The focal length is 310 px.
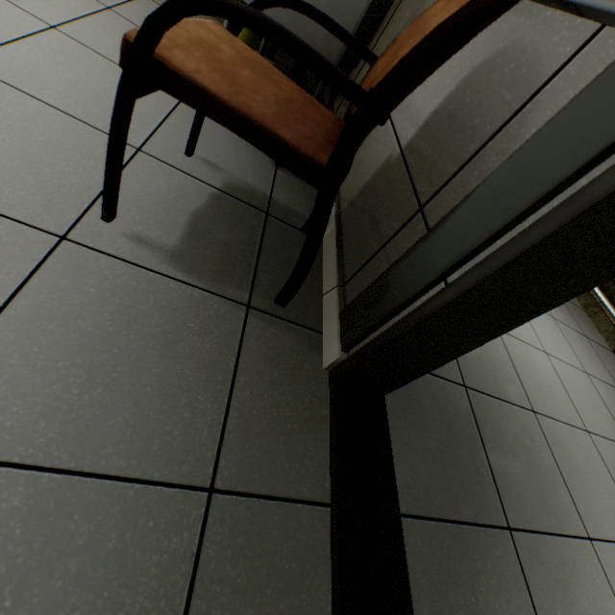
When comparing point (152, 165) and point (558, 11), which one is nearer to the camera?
point (558, 11)

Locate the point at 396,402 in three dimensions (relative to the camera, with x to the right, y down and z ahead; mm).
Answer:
(307, 327, 1063)

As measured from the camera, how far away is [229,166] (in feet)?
4.35

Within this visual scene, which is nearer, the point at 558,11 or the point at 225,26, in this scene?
the point at 558,11

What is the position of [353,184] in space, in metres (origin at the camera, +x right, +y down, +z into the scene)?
(0.20, -0.54, 1.36)

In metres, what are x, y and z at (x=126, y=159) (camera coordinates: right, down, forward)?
(-0.61, -0.50, 1.04)

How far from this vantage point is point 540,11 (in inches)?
27.8

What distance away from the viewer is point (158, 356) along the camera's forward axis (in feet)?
2.42

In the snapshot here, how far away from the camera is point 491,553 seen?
3.02 ft

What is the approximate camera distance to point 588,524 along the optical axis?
124 cm

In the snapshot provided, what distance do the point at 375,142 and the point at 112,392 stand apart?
130cm

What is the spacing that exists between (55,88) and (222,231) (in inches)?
28.9

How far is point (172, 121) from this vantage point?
129 cm

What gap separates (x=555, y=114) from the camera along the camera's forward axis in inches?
21.7

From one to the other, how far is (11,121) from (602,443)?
2.94 meters

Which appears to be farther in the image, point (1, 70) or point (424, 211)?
point (1, 70)

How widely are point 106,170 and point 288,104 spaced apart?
49 centimetres

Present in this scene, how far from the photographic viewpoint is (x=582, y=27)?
59 centimetres

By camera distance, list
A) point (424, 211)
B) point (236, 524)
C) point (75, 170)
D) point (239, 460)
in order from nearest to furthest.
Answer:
point (236, 524) < point (239, 460) < point (424, 211) < point (75, 170)

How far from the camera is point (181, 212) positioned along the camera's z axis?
3.39ft

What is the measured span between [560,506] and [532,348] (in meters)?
1.00

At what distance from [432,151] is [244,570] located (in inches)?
44.2

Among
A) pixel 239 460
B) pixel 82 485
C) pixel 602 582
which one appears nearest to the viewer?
pixel 82 485
